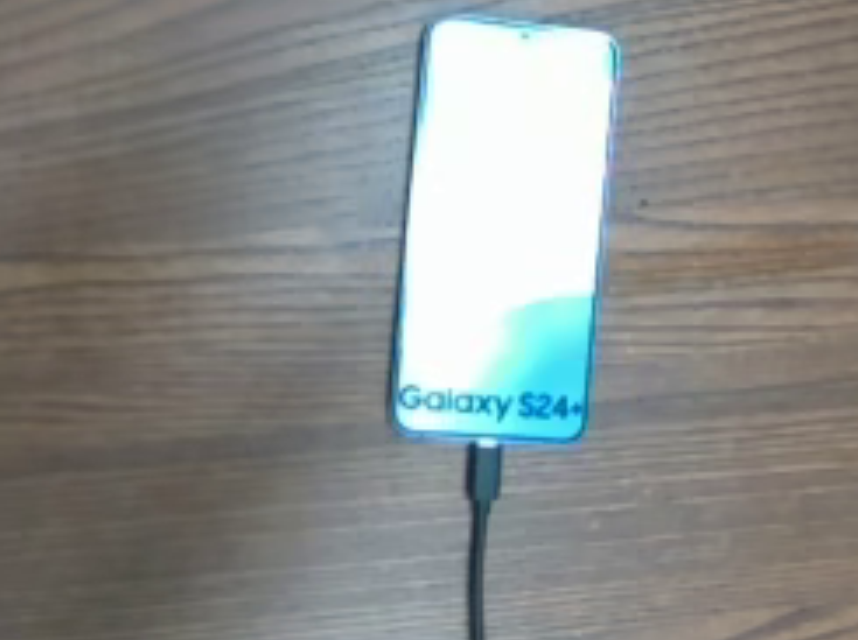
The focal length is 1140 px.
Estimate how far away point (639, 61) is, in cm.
45.2
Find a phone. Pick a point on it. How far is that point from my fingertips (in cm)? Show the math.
Where the fingertips would meet: pixel (460, 611), depth ~ 9.5 cm
Phone: pixel (520, 78), depth ~ 43.6 cm
Forward = object depth - fingertip depth = 43.6 - 9.5 = 34.1 cm
Right of the fingertips ~ 1.9 cm
Down from the fingertips ~ -8.3 cm
Distance = sqrt(forward**2 + right**2 + down**2) = sqrt(34.1**2 + 1.9**2 + (-8.3)**2) = 35.1 cm
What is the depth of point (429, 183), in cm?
42.9
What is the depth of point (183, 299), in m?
0.42
